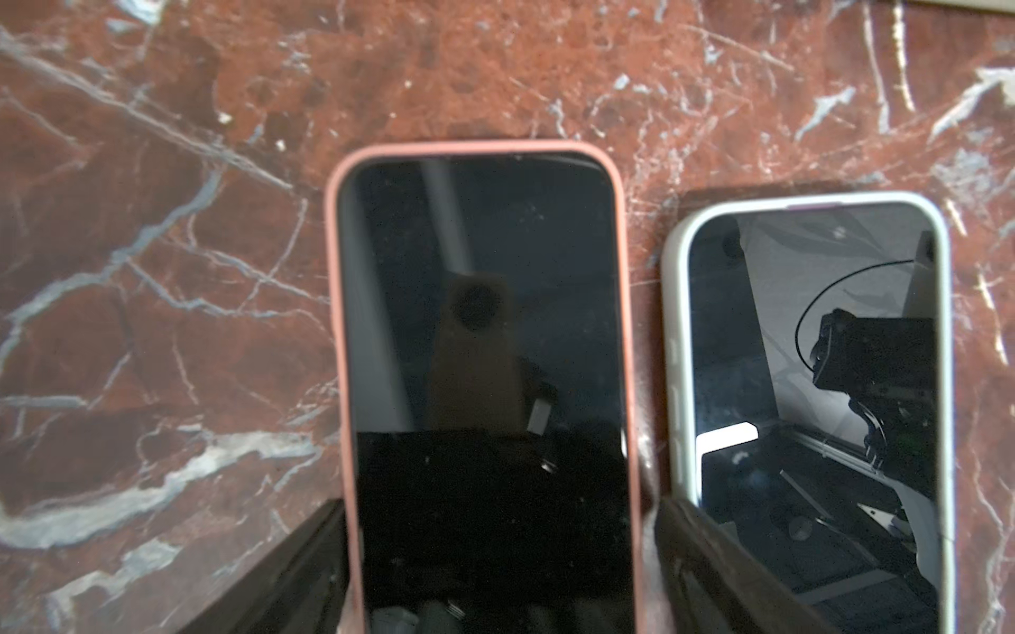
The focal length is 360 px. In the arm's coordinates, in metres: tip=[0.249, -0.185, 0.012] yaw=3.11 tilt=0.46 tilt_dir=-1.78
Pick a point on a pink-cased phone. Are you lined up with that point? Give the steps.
Pink-cased phone: pixel (442, 148)
Going straight down, the gripper lands at: (505, 516)
Error right in the image: about -0.016 m
Error up in the image: about 0.093 m
Image right, in the arm's axes = (cos(yaw), sin(yaw)) = (cos(3.11), sin(3.11)) = (-1.000, 0.032)
Image up, in the arm's axes = (-sin(yaw), cos(yaw)) = (-0.032, -1.000)
Move = error right * image right + error up * image up = -0.016 * (-1.000, 0.032) + 0.093 * (-0.032, -1.000) = (0.013, -0.094) m
New position = tip + move = (0.249, -0.185) + (0.013, -0.094) = (0.262, -0.279) m
Distance to move = sqrt(0.013^2 + (-0.094)^2) = 0.095 m
Lined up (within 0.02 m)? 0.095 >= 0.02, so no
